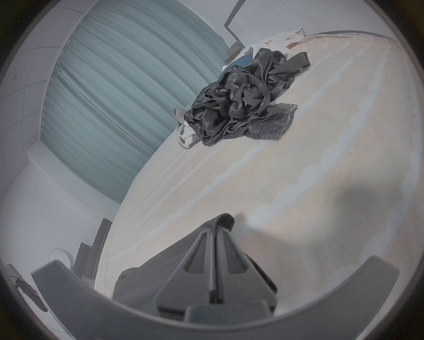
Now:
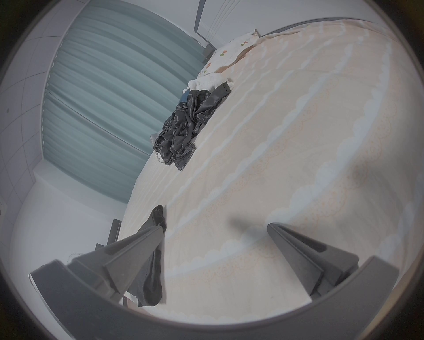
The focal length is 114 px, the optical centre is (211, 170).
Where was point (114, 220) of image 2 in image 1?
[104, 220]
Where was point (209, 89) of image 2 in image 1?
[284, 54]
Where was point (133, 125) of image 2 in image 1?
[141, 117]
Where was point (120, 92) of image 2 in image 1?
[133, 79]
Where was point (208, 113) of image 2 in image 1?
[286, 78]
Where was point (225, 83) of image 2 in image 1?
[305, 52]
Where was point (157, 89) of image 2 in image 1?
[174, 82]
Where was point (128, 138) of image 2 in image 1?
[133, 130]
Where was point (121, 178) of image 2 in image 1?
[118, 175]
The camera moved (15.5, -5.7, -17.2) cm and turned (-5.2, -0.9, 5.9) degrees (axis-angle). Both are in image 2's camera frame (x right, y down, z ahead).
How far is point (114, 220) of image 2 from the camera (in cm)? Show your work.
Match in image 1: (104, 220)
Lens distortion: too large to triangulate
Depth by eye ≈ 188.5 cm
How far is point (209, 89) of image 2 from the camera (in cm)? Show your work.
Match in image 1: (284, 54)
Lens distortion: too large to triangulate
Depth by eye ≈ 31.8 cm
